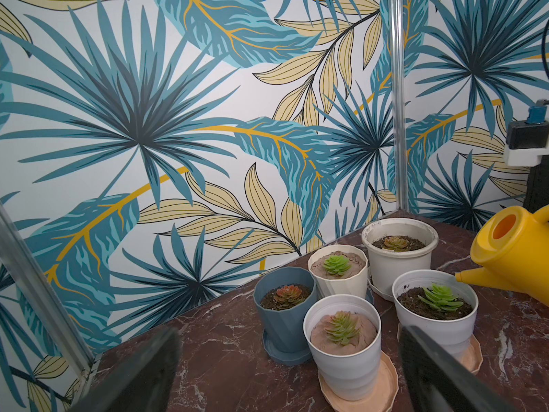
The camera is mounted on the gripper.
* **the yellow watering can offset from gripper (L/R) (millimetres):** right by 327
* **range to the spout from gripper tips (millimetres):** 419
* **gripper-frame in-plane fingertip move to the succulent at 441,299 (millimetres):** right by 265, then down by 230
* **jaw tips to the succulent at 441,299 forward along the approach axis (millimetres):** 225
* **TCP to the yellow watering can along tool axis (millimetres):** 166
